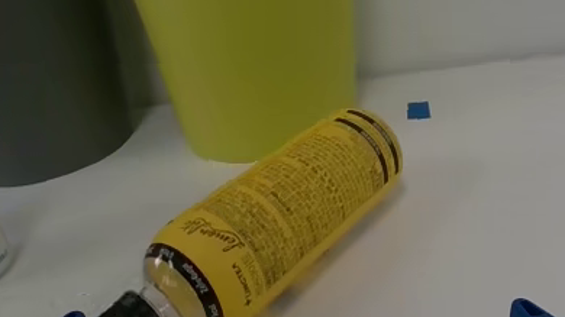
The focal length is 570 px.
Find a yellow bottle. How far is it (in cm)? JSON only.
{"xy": [215, 267], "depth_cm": 25.5}
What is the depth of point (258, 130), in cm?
45.4
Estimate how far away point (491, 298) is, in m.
0.282
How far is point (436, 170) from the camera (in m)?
0.406
